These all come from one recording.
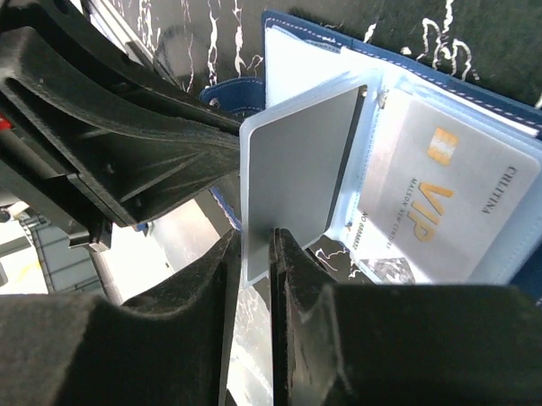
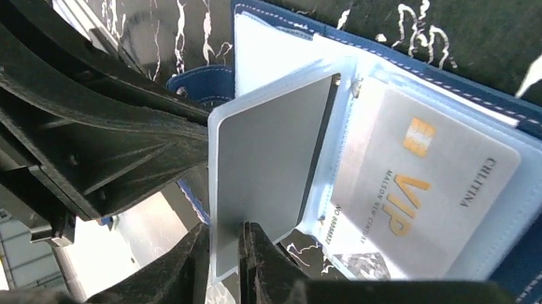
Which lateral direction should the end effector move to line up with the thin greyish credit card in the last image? Right
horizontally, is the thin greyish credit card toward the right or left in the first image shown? Right
